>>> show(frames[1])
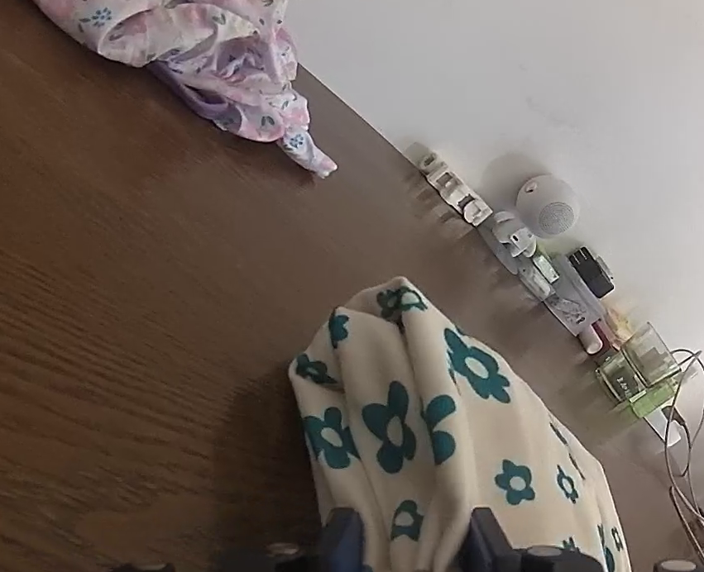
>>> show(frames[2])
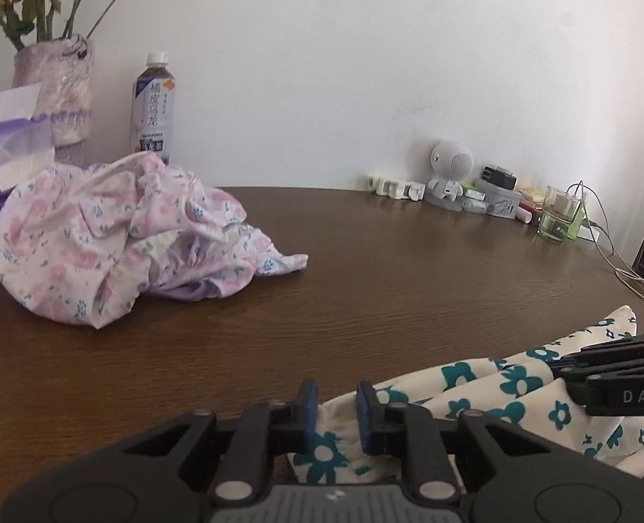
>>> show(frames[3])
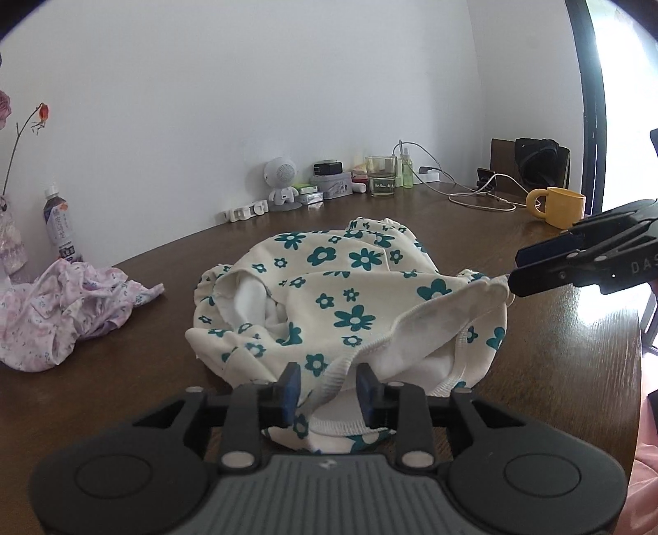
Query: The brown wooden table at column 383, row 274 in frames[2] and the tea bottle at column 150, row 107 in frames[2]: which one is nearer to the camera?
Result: the brown wooden table
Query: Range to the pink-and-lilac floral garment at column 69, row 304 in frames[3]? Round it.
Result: ~27 cm
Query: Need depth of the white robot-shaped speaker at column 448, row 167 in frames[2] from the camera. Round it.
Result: ~61 cm
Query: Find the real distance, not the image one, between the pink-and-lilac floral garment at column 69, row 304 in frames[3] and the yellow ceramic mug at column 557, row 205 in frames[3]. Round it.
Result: ~85 cm
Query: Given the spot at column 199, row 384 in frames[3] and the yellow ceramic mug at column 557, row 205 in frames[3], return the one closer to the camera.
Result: the spot at column 199, row 384 in frames[3]
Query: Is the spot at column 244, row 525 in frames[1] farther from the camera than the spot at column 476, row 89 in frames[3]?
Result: no
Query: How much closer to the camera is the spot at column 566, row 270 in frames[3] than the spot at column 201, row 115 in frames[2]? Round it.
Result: 33 cm
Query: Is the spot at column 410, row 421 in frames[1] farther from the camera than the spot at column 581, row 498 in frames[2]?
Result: yes
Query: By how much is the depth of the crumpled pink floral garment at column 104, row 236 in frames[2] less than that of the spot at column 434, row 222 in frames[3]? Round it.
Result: 32 cm
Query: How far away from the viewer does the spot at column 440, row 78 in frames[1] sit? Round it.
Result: ~70 cm
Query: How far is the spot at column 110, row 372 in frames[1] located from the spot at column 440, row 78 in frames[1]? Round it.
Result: ~63 cm
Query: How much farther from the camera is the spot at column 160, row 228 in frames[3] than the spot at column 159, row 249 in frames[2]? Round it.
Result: 40 cm
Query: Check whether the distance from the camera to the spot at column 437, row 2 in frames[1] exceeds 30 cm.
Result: yes
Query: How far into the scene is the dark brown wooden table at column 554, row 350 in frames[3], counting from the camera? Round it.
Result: ~22 cm
